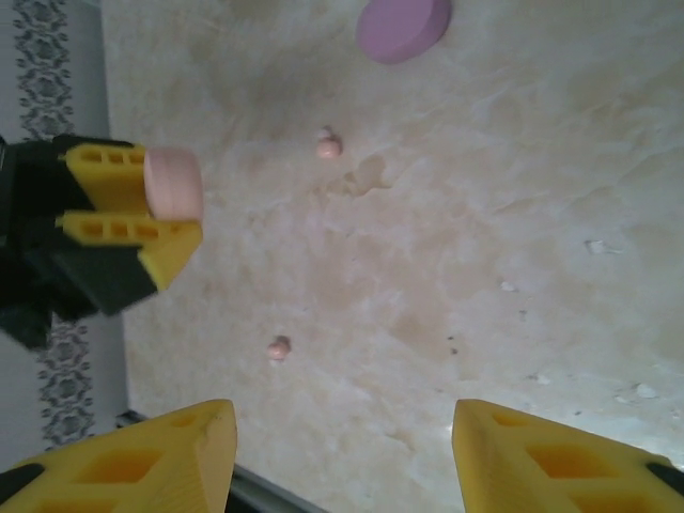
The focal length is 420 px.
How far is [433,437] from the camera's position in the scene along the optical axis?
0.285 m

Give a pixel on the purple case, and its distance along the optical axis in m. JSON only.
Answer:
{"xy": [403, 27], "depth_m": 0.257}

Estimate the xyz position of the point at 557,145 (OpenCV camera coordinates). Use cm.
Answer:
(11.5, -6.1, 22.2)

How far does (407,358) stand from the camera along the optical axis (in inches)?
11.63

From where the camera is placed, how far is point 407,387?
0.297m

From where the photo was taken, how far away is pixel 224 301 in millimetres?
456

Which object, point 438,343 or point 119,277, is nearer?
point 119,277

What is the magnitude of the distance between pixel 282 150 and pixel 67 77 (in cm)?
54.2

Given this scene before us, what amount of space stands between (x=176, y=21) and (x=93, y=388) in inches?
22.63

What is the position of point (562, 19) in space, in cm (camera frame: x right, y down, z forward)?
(11.5, -12.6, 21.7)

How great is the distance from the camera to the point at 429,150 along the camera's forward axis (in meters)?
0.275

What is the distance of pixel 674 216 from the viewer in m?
0.190

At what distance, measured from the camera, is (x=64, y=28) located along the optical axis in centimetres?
68.3

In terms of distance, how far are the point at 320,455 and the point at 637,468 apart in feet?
1.112

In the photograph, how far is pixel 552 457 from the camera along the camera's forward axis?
0.071 m

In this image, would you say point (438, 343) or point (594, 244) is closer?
point (594, 244)

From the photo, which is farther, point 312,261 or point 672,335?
point 312,261

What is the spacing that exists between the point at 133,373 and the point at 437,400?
542 mm
